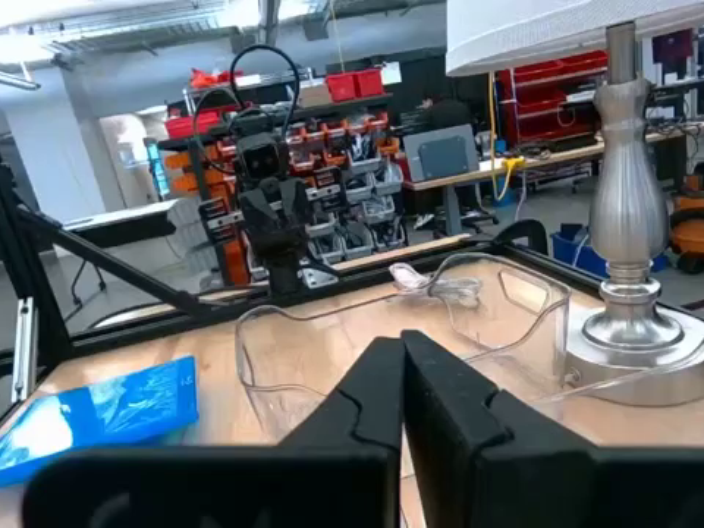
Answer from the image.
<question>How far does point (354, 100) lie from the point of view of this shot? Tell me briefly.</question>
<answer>Along the camera's viewing axis, point (354, 100) is 84 inches out.</answer>
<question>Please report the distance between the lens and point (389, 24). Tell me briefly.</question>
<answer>From the lens, point (389, 24) is about 175 inches away.</answer>
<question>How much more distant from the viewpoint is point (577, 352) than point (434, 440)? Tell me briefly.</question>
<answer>Taking point (434, 440) as the reference, point (577, 352) is farther away by 13 inches.</answer>
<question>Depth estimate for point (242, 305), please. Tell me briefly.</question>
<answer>From the viewpoint of this photo, point (242, 305) is 29 inches away.</answer>
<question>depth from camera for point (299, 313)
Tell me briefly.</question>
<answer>Point (299, 313) sits 28 inches from the camera.</answer>
